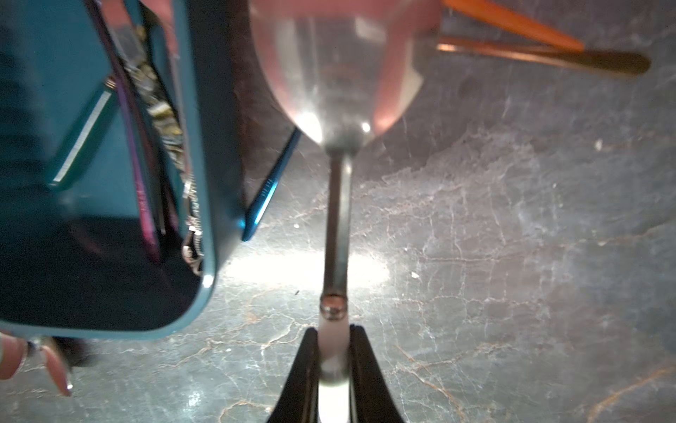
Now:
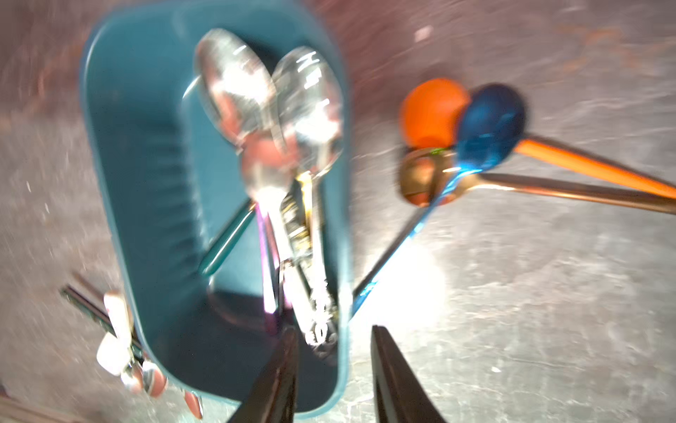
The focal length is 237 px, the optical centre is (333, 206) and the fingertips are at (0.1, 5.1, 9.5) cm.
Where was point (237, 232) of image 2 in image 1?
[98, 125]
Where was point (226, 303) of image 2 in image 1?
[93, 231]
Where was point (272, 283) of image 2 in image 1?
[148, 192]
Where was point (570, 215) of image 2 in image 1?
[475, 78]
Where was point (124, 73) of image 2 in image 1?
out of view
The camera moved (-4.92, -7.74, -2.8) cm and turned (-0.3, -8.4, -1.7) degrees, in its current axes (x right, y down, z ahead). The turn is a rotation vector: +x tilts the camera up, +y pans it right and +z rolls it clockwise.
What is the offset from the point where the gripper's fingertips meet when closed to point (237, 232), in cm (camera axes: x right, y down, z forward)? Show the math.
Same point in image 1: (98, 125)
Lens distortion: small
Without the rotation = (98, 125) rotated by (0.3, 8.4, 1.7) degrees = (160, 128)
Parallax in y = 128 − 232 = -104 px
Pixels from centre = 128 − 206 = -78 px
Depth = (focal length × move down − pixels from centre × move ahead) / parallax = (237 × (-7.74) − (-78) × (-2.8)) / (-104) = (-1834.38 − 218.4) / (-104) = -2052.78 / (-104) = 19.7 cm
Right of the camera ≈ -8.0 cm
Down from the camera ≈ 2.0 cm
From the fingertips = (right, down, depth) − fingertips = (-8.0, 2.0, 19.7) − (0.1, 5.1, 9.5) = (-8.1, -3.1, 10.2) cm
Between the fingers? no
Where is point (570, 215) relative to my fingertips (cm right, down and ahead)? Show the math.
Same point in image 1: (475, 78)
Lens distortion: small
Without the rotation = (475, 78) rotated by (0.3, 8.4, 1.7) degrees = (532, 67)
Parallax in y = 67 − 215 = -148 px
Pixels from centre = 67 − 206 = -139 px
Depth = (focal length × move down − pixels from centre × move ahead) / parallax = (237 × (-7.74) − (-139) × (-2.8)) / (-148) = (-1834.38 − 389.2) / (-148) = -2223.58 / (-148) = 15.0 cm
Right of the camera = (x − centre x) × depth / focal length = (570 − 333) × 15.0 / 237 = 15.0 cm
Down from the camera = (y − centre y) × depth / focal length = (215 − 206) × 15.0 / 237 = 0.6 cm
From the fingertips = (right, down, depth) − fingertips = (15.0, 0.6, 15.0) − (0.1, 5.1, 9.5) = (14.9, -4.5, 5.5) cm
Between the fingers? no
